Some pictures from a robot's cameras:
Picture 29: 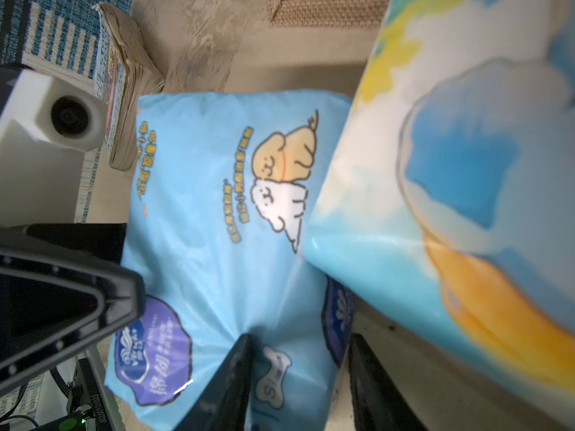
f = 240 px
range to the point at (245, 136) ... 87 millimetres
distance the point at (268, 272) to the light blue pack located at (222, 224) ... 25 millimetres
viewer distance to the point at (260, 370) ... 84 millimetres
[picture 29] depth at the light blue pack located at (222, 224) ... 92 millimetres
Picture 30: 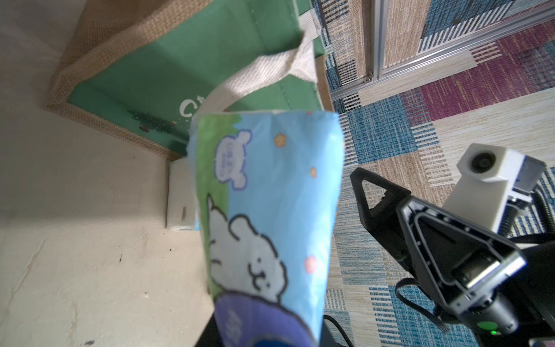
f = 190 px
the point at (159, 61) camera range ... 139 millimetres
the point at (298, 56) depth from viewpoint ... 121 millimetres
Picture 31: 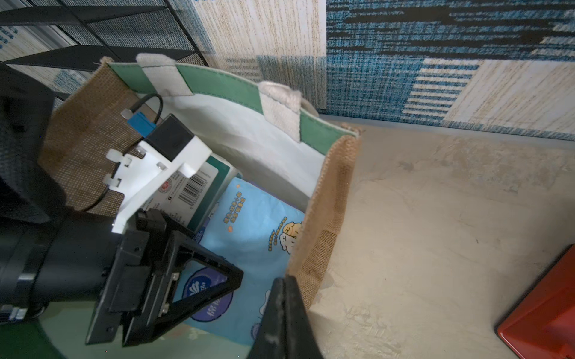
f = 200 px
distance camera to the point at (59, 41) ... 466 millimetres
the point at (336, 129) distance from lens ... 116 millimetres
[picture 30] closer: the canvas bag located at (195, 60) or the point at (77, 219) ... The canvas bag located at (195, 60)
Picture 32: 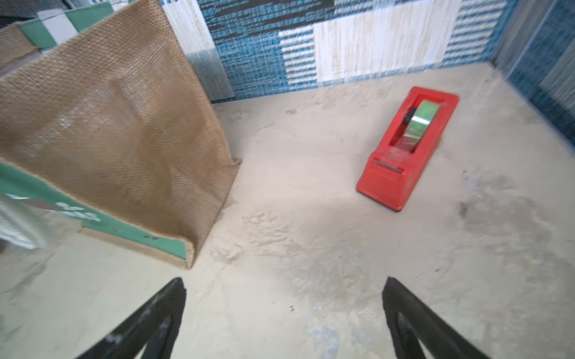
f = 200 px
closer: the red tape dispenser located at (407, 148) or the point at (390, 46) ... The red tape dispenser located at (407, 148)
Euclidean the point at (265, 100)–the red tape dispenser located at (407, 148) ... 322 millimetres
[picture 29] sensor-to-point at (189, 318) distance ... 101 millimetres
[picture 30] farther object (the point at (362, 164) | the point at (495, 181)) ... The point at (362, 164)
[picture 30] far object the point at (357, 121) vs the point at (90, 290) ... The point at (357, 121)
